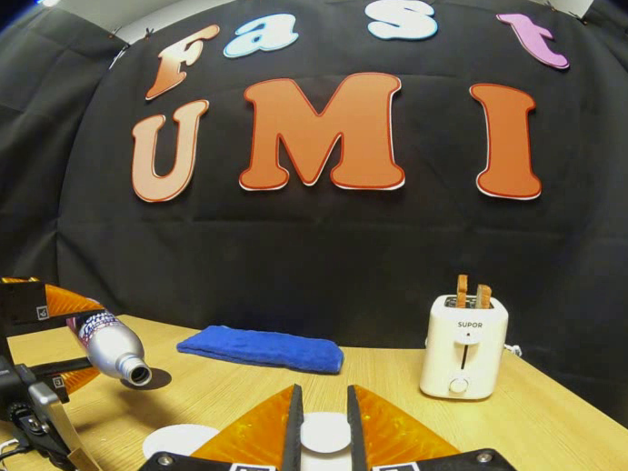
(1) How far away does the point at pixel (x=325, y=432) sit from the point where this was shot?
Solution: 9.6 cm.
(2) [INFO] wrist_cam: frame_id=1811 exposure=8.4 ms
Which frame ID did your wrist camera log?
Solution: My wrist camera logged frame ID 1811.
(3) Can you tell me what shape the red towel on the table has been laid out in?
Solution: The towel on the table is blue, not red, and it lies in a long, flat strip.
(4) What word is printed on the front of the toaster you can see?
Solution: SUPOR
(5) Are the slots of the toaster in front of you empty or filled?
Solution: They are filled, with slices of what looks like bread sticking out of the top.
